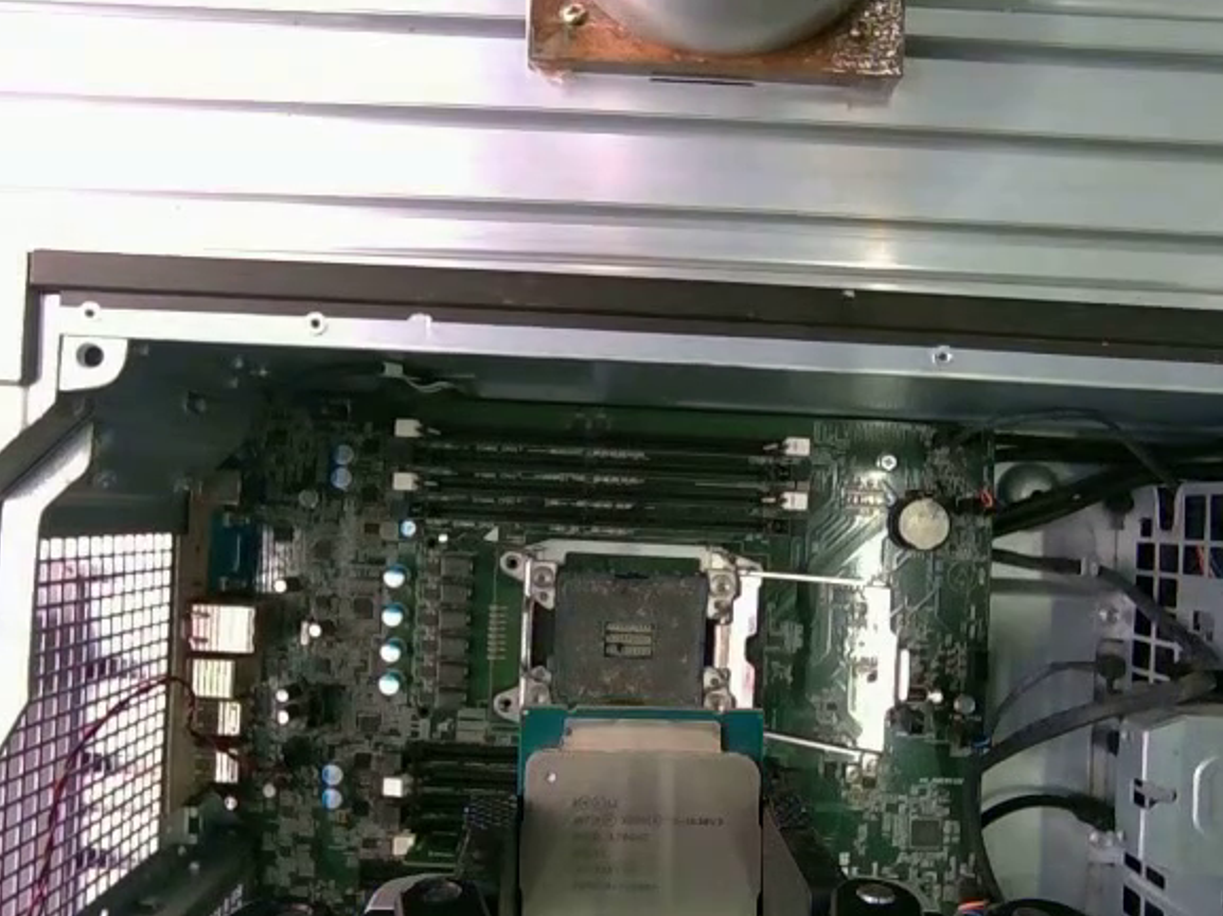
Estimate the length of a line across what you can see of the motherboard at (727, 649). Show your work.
Physical size ≈ 28.9 cm
Endpoints: (258, 657), (985, 646)
Apparent size = √((985 − 258)² + (657 − 646)²) = 727 px
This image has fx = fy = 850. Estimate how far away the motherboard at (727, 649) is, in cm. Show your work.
Distance = focal length × physical size / apparent size = 850 × 28.9 / 727 = 33.8 cm
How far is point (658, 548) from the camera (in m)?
0.332
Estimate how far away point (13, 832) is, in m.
0.205
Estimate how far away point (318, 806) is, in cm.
33.1
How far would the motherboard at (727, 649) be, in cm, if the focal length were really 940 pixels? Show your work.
Distance = focal length × physical size / apparent size = 940 × 28.9 / 727 = 37.4 cm
